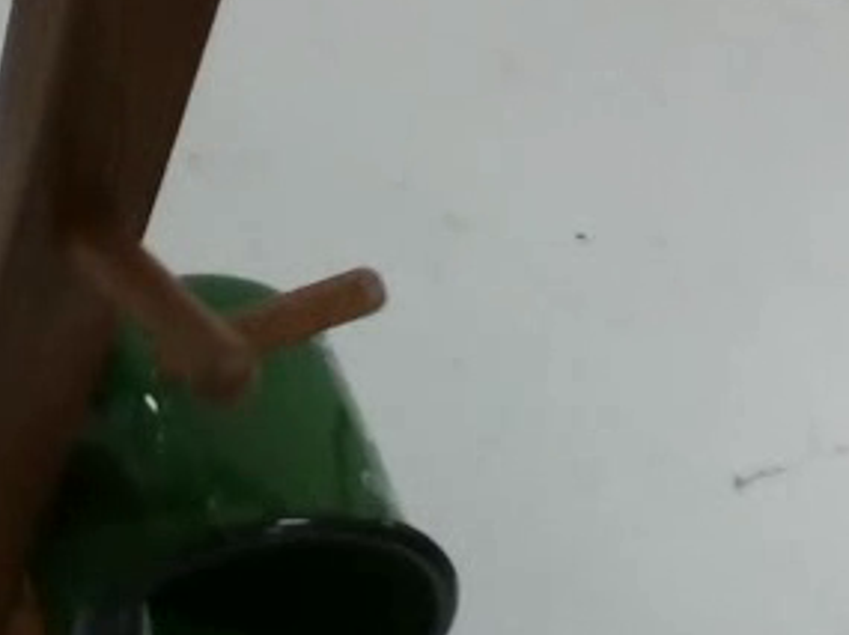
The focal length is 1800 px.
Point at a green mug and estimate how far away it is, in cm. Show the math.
Location: (242, 517)
Opposite edges: (50, 633), (374, 449)
Size in the image = √((374 - 50)² + (633 - 449)²) = 373 px
True size ≈ 7.6 cm
Distance from the camera = focal length × true size / size in the image = 1800 × 7.6 / 373 = 36.7 cm
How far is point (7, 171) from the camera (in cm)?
28.7
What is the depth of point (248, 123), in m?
0.599
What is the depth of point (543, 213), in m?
0.616
